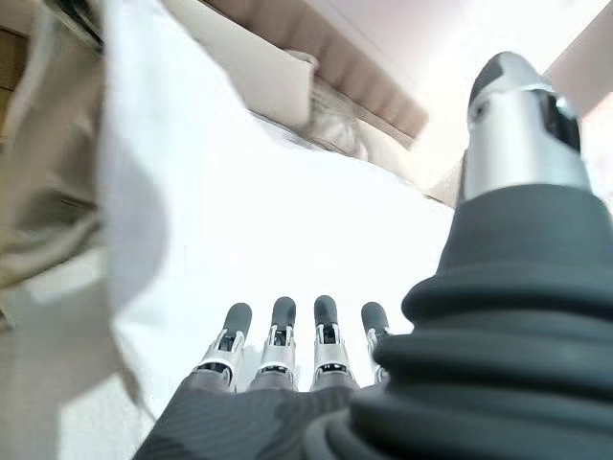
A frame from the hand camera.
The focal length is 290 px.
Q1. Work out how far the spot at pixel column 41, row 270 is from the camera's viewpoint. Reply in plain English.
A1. Relative to the camera, the spot at pixel column 41, row 270 sits at a depth of 33.0 cm.

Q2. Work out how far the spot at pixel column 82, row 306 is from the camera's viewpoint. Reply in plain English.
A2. Relative to the camera, the spot at pixel column 82, row 306 sits at a depth of 32.1 cm.

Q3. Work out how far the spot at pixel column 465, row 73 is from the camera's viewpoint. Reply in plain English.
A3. Relative to the camera, the spot at pixel column 465, row 73 sits at a depth of 189.5 cm.

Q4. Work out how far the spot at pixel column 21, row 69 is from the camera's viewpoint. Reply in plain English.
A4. Relative to the camera, the spot at pixel column 21, row 69 sits at a depth of 69.0 cm.

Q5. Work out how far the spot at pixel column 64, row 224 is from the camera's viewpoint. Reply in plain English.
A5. Relative to the camera, the spot at pixel column 64, row 224 sits at a depth of 35.6 cm.

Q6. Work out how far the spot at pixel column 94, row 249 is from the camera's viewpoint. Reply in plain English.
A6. Relative to the camera, the spot at pixel column 94, row 249 sits at a depth of 34.2 cm.

